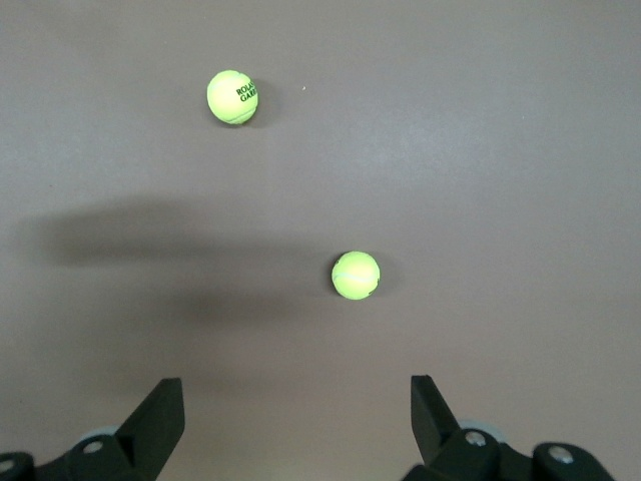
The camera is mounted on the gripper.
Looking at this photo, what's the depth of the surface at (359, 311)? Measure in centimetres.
59.7 centimetres
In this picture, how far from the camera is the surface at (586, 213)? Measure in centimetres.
56.3 centimetres
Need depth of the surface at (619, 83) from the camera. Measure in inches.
21.1 inches
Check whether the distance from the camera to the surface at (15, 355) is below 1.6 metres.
yes
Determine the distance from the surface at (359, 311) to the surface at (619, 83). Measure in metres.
0.490 metres
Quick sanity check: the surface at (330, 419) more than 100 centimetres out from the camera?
no
